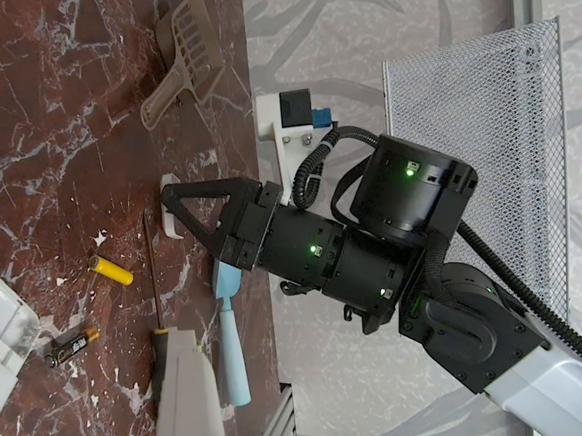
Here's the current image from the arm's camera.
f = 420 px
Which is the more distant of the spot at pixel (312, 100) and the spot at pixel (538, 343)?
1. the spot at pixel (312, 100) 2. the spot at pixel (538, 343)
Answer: 1
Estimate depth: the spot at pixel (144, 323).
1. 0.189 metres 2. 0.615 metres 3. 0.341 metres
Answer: 3
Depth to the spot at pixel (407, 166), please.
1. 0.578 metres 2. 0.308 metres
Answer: 2
